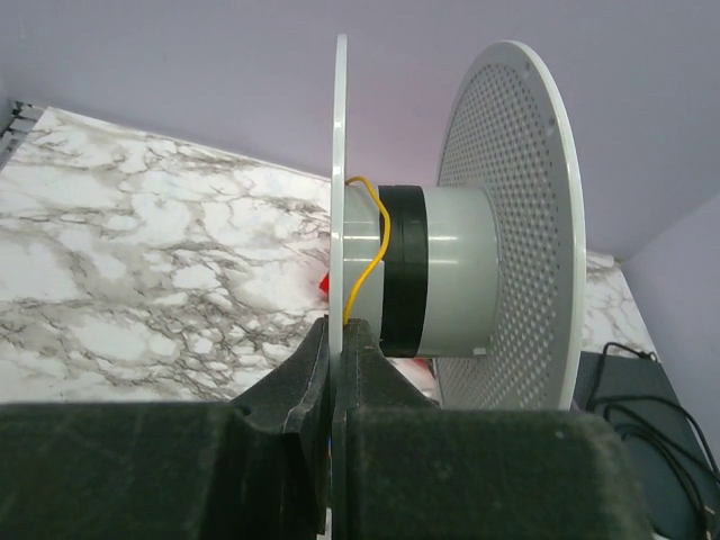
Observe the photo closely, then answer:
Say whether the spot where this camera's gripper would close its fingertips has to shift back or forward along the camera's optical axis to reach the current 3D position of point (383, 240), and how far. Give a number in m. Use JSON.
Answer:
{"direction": "forward", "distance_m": 0.019}

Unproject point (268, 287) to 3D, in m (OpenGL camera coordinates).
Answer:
(-0.131, -0.017, -0.610)

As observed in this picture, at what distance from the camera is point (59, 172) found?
594 mm

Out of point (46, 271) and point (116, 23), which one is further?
point (116, 23)

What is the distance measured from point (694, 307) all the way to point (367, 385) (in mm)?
971

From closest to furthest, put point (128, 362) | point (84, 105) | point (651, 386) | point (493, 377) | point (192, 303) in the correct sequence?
point (493, 377) < point (128, 362) < point (192, 303) < point (84, 105) < point (651, 386)

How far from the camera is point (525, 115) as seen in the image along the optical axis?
14.4 centimetres

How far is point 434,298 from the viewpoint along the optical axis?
170 millimetres

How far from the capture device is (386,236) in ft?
0.549

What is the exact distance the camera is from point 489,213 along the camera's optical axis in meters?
0.171

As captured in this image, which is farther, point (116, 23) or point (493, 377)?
point (116, 23)

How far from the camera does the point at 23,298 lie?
48.7 cm

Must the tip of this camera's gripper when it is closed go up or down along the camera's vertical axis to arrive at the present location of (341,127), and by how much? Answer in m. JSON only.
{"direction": "up", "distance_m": 0.060}

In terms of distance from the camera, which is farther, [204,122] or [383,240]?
[204,122]

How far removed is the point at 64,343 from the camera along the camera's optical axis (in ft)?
1.564

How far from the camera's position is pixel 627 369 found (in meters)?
0.711

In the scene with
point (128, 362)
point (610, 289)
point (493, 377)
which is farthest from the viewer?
point (610, 289)

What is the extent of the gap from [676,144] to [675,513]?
573 millimetres

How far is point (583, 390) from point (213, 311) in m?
0.540

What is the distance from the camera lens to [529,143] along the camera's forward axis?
0.464 feet

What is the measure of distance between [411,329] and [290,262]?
48.9 centimetres

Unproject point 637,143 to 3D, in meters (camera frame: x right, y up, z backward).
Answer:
(0.464, 0.223, -0.737)

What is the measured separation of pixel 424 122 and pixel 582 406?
0.489 m

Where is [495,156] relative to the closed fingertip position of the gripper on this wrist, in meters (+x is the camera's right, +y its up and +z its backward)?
(0.057, 0.064, -0.019)

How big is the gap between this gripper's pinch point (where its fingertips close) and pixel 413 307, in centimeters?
3.5

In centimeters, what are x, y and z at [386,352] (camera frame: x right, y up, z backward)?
(1.0, -3.3, -18.7)

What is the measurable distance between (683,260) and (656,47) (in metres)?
0.450
